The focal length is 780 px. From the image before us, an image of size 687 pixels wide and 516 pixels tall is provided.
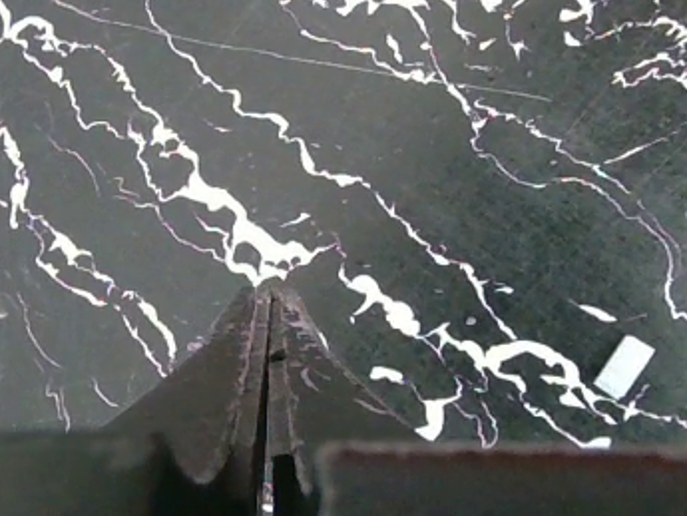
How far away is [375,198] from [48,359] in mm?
158

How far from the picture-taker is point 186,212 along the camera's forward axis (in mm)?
300

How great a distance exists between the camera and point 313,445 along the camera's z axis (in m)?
0.08

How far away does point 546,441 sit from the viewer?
0.24 meters

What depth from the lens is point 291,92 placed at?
286 millimetres

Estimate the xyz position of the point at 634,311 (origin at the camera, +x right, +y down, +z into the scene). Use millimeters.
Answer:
(84, 15, 234)

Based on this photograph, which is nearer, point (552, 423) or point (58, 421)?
point (552, 423)

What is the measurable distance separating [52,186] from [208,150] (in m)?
0.08

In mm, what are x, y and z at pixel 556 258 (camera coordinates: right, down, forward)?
(65, 0, 244)

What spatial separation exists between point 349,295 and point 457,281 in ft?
0.12

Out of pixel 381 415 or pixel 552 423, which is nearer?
pixel 381 415

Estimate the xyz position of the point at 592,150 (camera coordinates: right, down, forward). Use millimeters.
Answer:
(76, -33, 243)

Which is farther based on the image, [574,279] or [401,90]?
[401,90]

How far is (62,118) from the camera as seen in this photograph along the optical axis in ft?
1.08

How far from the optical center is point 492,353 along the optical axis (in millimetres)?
249

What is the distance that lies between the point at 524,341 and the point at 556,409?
2.2cm

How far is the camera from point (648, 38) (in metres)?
0.24

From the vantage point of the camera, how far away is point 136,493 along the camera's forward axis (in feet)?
0.11

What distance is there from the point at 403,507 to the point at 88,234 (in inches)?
12.06

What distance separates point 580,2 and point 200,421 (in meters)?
0.21

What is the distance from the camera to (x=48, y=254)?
0.33 metres

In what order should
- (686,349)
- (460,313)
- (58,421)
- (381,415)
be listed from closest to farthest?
1. (381,415)
2. (686,349)
3. (460,313)
4. (58,421)

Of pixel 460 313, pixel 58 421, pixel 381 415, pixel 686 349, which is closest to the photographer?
pixel 381 415
